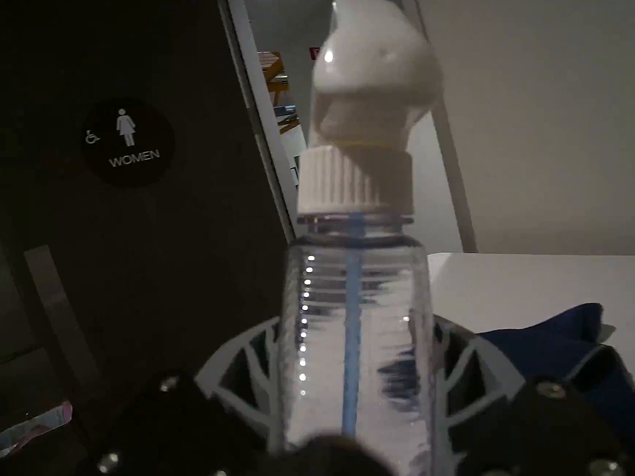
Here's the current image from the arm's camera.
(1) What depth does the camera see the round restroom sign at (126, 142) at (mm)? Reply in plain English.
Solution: The round restroom sign at (126, 142) appears at a camera distance of 1080mm.
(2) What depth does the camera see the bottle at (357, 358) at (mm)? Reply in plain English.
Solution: The bottle at (357, 358) appears at a camera distance of 88mm.
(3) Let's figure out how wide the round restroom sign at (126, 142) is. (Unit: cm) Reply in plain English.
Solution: The real width of the round restroom sign at (126, 142) is roughly 29.4cm.
